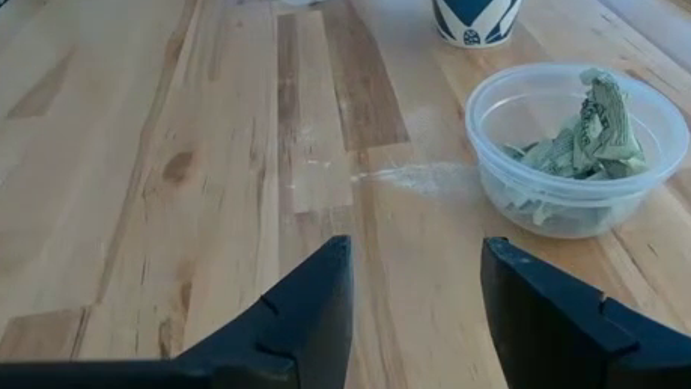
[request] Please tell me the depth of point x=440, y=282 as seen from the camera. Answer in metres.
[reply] Around 0.238m.
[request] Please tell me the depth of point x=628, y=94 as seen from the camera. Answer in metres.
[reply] Around 0.257m.
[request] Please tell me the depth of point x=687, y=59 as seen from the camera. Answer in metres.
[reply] Around 0.363m.
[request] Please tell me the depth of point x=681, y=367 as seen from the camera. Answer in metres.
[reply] Around 0.046m.
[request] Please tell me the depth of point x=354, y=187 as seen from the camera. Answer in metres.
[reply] Around 0.294m.
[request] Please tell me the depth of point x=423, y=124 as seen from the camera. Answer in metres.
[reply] Around 0.333m.
